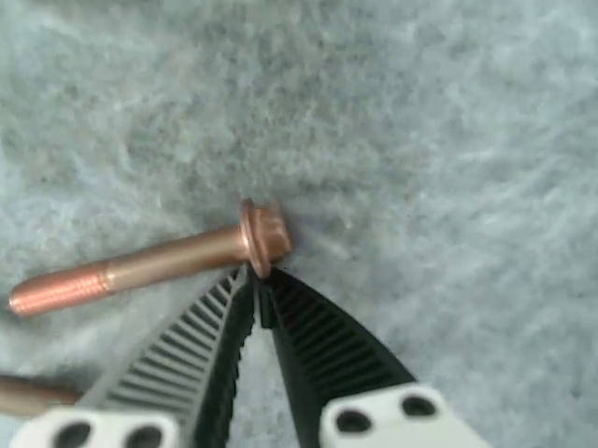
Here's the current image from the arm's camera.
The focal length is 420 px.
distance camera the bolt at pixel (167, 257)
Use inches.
4.5 inches
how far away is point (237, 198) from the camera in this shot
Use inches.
4.6 inches
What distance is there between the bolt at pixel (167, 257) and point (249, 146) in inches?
1.5 inches
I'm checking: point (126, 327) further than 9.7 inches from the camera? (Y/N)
N
